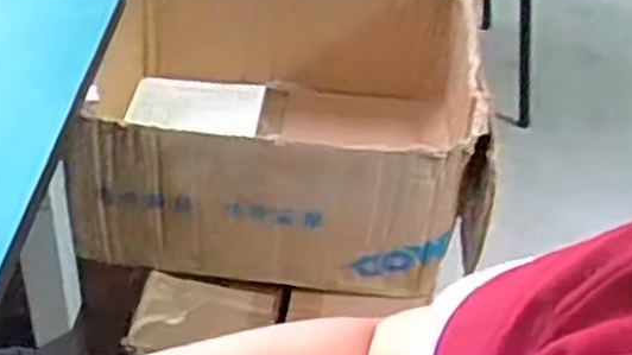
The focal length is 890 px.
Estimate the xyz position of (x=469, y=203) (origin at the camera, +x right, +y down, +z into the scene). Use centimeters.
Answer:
(12.6, 2.2, 75.5)

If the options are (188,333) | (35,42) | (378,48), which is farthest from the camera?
(378,48)

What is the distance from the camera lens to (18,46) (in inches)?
26.04

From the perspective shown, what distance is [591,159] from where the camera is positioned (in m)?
1.862

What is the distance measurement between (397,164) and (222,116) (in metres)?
0.317

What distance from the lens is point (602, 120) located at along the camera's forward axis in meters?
1.910

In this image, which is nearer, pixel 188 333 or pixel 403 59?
pixel 188 333

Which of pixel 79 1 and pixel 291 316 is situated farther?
pixel 291 316

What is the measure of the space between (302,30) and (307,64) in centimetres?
6.7

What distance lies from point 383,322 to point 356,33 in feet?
2.220

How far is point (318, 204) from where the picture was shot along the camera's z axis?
73.0 centimetres

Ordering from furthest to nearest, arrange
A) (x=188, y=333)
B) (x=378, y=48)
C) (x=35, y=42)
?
(x=378, y=48) → (x=188, y=333) → (x=35, y=42)

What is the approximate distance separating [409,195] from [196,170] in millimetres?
170

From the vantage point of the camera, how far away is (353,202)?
2.381 ft

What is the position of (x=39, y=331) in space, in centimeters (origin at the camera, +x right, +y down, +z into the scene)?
(-25.4, 14.2, 79.8)

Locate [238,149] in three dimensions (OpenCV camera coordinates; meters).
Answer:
(-0.061, -0.022, 0.695)

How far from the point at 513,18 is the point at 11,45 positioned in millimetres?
1812

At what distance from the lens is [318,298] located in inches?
31.68

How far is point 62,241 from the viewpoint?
0.771 metres

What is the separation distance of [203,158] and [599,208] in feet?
4.270

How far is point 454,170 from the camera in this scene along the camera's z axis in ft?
2.330

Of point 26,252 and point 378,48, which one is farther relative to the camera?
point 378,48

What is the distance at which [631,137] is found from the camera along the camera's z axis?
1.894 metres
